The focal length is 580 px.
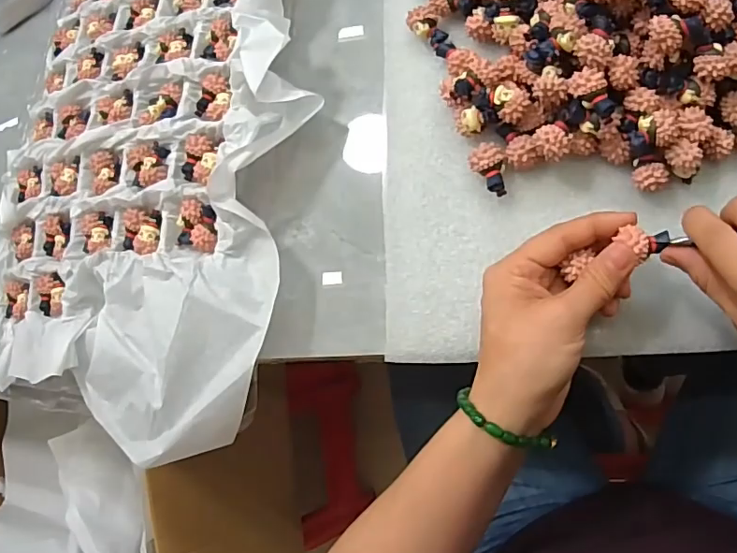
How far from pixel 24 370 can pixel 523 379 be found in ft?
1.16

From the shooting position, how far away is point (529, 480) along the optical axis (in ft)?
1.50

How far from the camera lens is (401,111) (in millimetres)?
352

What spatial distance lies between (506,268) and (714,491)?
1.028 ft

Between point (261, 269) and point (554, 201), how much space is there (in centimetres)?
17.5

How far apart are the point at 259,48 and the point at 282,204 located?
104 millimetres

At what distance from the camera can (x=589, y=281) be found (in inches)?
10.07

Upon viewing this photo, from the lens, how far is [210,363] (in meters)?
0.34

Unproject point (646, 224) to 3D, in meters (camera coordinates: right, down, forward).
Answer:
(0.157, -0.032, 0.302)

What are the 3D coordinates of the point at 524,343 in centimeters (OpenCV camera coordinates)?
(7.0, 3.0, 25.3)

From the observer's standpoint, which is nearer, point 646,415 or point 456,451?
point 456,451

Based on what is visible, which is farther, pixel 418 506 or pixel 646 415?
pixel 646 415

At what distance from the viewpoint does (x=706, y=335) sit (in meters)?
0.28

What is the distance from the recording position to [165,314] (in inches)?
13.43

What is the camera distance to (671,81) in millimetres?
267

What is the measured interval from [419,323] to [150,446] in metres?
0.19

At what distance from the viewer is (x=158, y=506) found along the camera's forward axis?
0.43 metres

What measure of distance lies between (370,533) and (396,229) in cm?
17.4

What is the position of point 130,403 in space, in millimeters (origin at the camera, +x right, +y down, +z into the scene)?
(-160, 79, 351)

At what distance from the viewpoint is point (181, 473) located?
0.46 m
